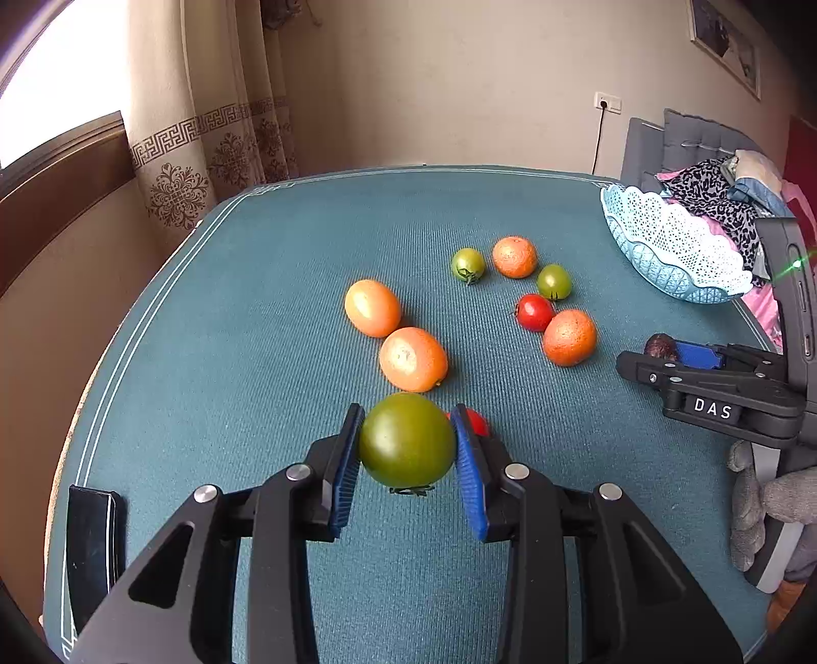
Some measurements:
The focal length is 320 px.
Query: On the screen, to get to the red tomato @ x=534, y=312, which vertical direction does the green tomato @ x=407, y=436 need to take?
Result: up
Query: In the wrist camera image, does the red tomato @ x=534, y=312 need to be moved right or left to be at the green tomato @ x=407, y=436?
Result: left
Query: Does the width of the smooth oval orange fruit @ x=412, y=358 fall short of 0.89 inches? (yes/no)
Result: no
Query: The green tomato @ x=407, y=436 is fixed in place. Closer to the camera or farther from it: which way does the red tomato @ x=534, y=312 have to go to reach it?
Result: closer
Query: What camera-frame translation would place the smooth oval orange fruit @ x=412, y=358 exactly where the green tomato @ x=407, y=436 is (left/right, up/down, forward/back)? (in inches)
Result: 0.1 inches left, then 0.8 inches down, then 3.3 inches back
